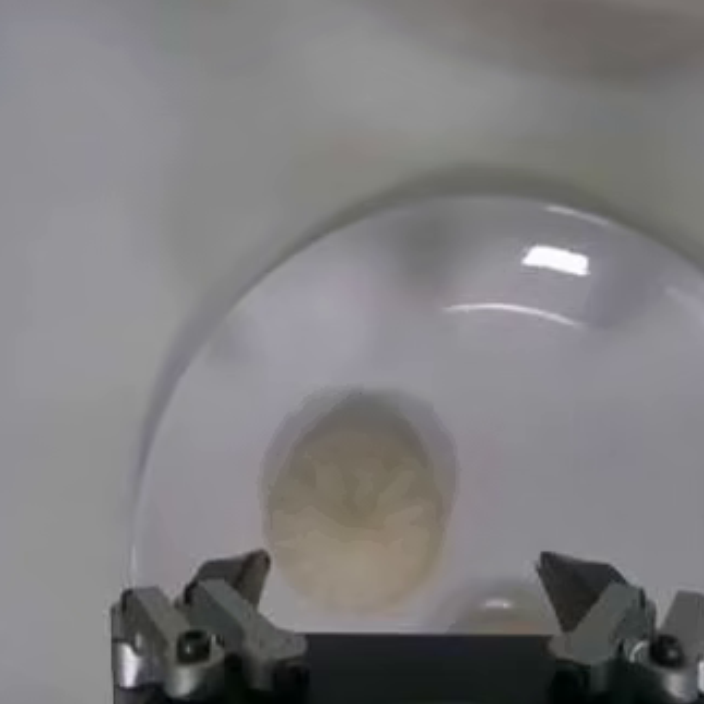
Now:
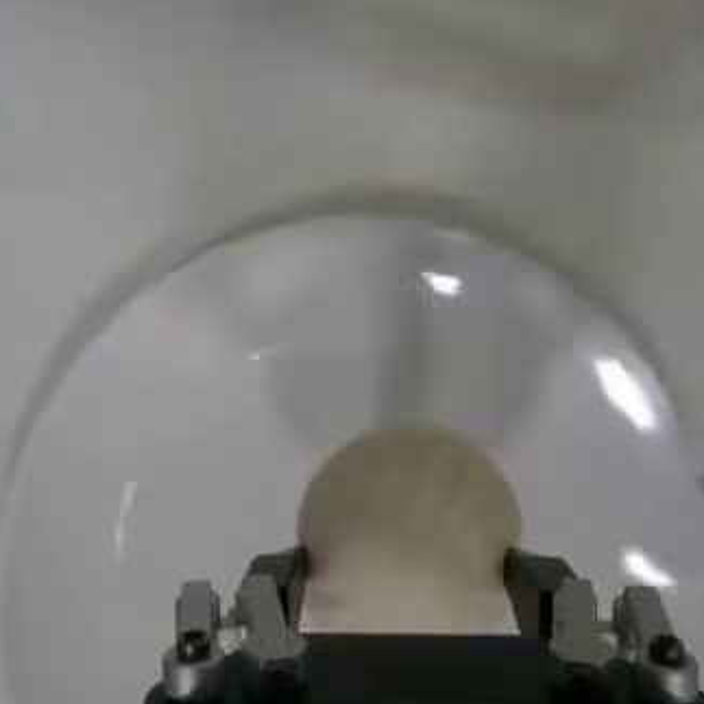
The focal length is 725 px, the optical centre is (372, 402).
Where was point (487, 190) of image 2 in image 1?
[578, 163]
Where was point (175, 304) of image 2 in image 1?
[285, 295]
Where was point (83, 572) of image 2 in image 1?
[212, 556]
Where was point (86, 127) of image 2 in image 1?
[189, 134]
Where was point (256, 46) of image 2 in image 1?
[344, 42]
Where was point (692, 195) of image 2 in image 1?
out of view
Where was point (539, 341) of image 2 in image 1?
[642, 309]
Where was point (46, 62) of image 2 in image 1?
[149, 75]
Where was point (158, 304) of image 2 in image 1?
[268, 296]
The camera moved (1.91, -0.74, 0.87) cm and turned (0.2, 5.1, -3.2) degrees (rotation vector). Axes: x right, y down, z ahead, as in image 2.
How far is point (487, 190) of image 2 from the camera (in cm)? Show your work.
Same point in image 1: (578, 163)
Lens distortion: small
Without the rotation = (578, 163) rotated by (-0.2, -5.1, 3.2) degrees = (522, 181)
Disparity in x = 522 − 487 = 35 px
Pixels from centre = 522 − 372 = 150 px
Depth = (focal length × move right − pixels from centre × move ahead) / disparity = (725 × 1.91 − 150 × 0.87) / 35 = (1384.75 − 130.5) / 35 = 1254.25 / 35 = 35.8 cm
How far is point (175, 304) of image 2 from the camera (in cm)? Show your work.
Same point in image 1: (285, 295)
Lens distortion: small
Without the rotation = (285, 295) rotated by (-0.2, -5.1, 3.2) degrees = (225, 289)
Disparity in x = 225 − 175 = 50 px
Pixels from centre = 225 − 372 = -147 px
Depth = (focal length × move right − pixels from centre × move ahead) / disparity = (725 × 1.91 − (-147) × 0.87) / 50 = (1384.75 − (-127.89)) / 50 = 1512.64 / 50 = 30.3 cm
